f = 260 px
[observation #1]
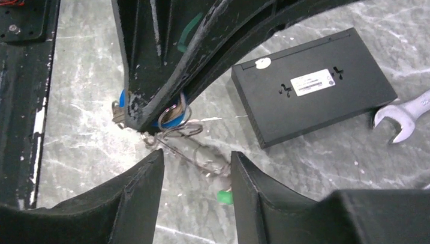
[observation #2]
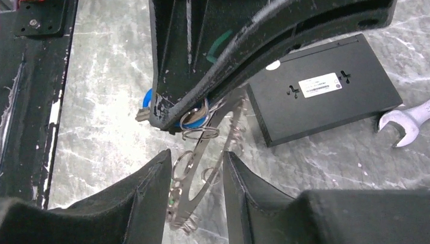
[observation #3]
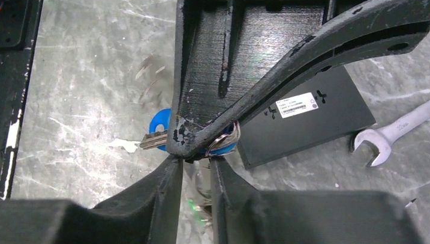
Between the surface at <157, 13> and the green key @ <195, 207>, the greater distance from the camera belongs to the surface at <157, 13>.
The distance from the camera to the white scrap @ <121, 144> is 29.9 cm.
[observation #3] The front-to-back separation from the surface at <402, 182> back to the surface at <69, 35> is 4.6 cm.
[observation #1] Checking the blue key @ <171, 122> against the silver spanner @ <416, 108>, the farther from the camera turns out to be the silver spanner.
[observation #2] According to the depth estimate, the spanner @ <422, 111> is 31.2 cm from the camera.
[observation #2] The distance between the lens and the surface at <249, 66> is 12.5 cm.
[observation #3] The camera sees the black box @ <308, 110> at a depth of 30.1 cm.
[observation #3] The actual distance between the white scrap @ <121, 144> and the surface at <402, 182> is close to 32.8 cm.
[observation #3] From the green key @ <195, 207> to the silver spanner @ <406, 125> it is 27.3 cm.
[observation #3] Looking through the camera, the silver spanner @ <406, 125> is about 32.2 cm away.
